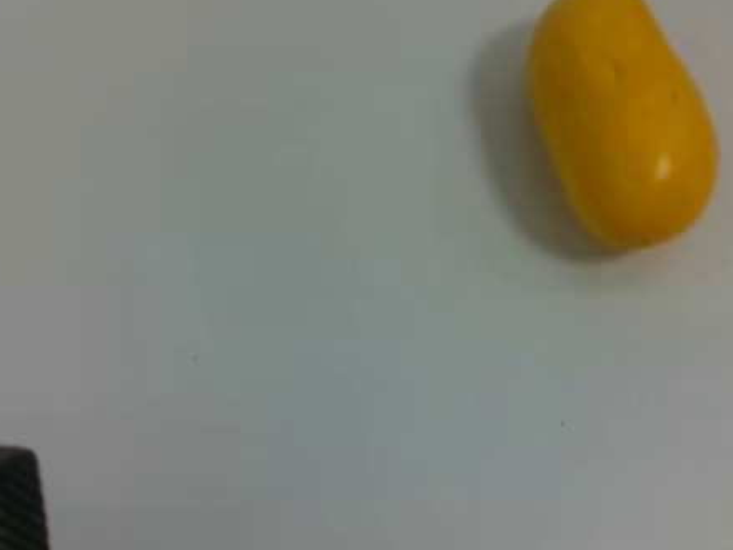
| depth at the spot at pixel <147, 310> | 38.0 centimetres |
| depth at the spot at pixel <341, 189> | 40.6 centimetres |
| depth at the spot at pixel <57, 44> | 44.1 centimetres |
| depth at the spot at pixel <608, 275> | 38.8 centimetres |
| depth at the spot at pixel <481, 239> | 39.5 centimetres |
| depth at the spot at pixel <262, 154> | 41.4 centimetres |
